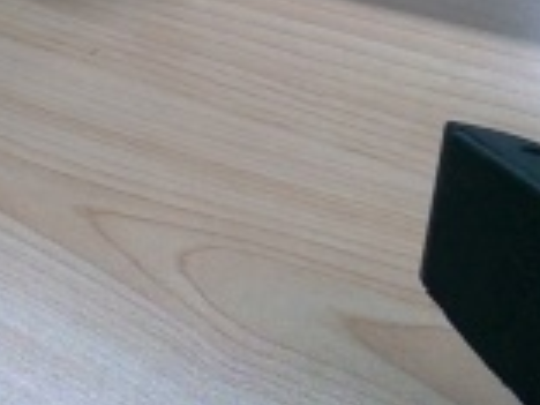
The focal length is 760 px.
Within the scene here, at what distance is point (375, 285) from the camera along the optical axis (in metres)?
0.19

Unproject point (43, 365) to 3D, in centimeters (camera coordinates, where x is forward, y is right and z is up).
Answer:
(16.3, -4.9, -3.6)

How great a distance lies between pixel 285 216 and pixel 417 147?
43 mm

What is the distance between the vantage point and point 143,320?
0.17m

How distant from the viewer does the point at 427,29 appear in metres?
0.25

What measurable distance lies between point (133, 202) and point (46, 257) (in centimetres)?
2.8

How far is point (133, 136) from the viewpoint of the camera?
21.6cm

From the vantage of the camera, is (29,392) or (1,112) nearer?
(29,392)

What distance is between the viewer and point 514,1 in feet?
0.88

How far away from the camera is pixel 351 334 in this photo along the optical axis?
0.18 m

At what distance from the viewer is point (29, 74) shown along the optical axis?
23.3cm

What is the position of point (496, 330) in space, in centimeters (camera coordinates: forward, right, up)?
(9.8, 2.5, -1.5)

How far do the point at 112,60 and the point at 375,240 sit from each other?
0.10 m

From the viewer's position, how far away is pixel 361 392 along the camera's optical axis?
0.17 m

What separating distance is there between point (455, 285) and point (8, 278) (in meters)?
0.11

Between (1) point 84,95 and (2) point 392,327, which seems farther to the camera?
(1) point 84,95

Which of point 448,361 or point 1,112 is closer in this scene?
point 448,361

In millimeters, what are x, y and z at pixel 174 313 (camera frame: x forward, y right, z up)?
(176, -22, -25)

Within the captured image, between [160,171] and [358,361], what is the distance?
0.07 m

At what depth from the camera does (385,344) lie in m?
0.18

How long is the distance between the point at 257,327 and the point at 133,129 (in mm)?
74
